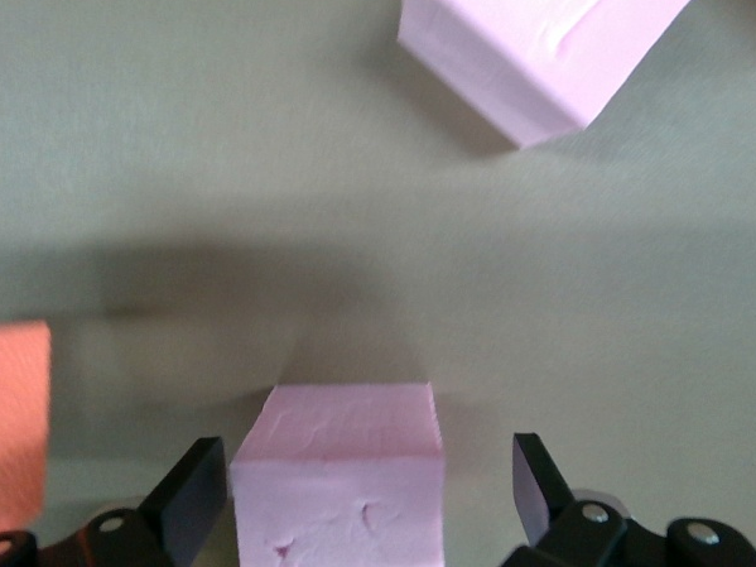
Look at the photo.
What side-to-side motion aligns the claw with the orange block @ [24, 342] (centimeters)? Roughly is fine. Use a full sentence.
Measured left/right from the fingertips, the orange block @ [24, 342] sits 12 cm to the left.

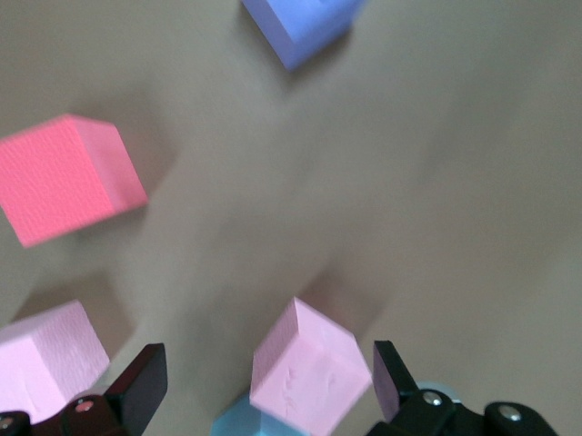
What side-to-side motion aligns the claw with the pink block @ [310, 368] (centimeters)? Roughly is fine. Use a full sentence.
Measured left/right from the fingertips, the pink block @ [310, 368] sits 2 cm to the right.

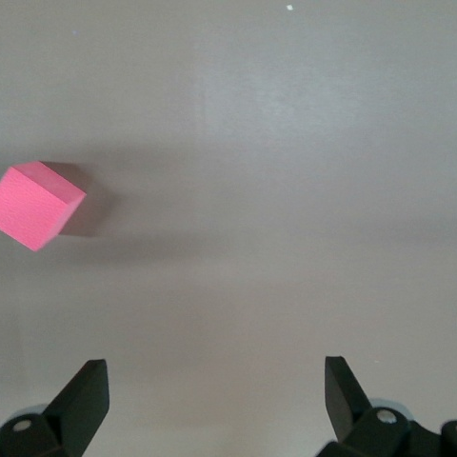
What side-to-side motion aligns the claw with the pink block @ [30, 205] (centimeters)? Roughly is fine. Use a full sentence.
Measured left/right from the fingertips, the pink block @ [30, 205] sits 19 cm to the left.

